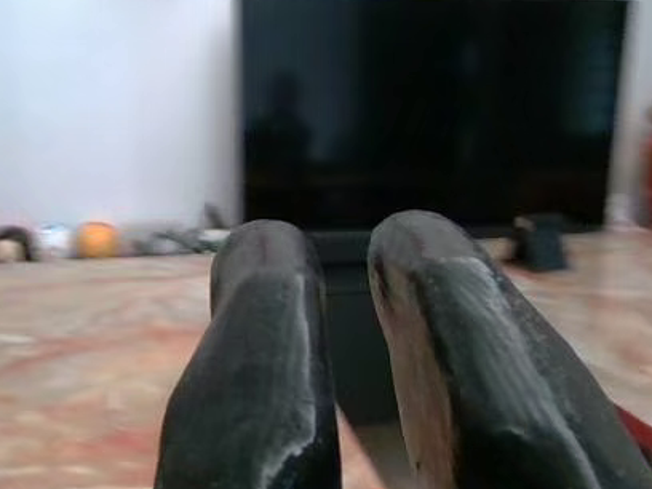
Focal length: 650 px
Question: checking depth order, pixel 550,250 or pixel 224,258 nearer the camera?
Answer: pixel 224,258

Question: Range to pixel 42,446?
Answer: 39.7 centimeters

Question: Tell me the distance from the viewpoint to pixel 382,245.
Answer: 9.3 centimeters

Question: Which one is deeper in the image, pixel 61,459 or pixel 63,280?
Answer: pixel 63,280

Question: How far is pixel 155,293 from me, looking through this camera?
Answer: 77.6 centimeters

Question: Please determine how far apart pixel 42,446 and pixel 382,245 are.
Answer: 38.3 centimeters

